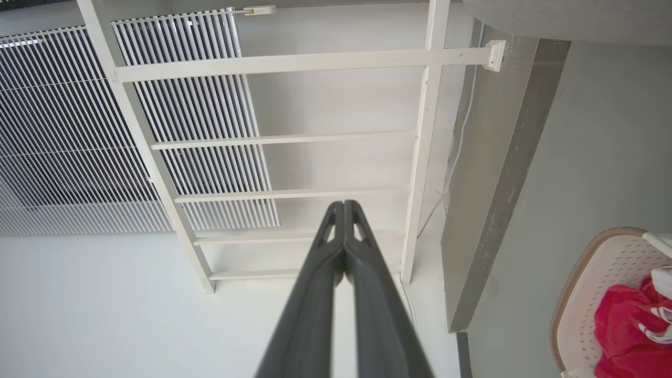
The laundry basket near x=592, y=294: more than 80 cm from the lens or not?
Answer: Nope
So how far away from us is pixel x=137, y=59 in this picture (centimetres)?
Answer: 72.3 cm
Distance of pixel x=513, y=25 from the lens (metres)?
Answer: 0.277 m
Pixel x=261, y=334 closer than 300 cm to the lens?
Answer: Yep
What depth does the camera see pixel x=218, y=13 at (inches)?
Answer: 26.4 in
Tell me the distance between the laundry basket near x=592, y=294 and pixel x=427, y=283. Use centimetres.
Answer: 74.1 cm
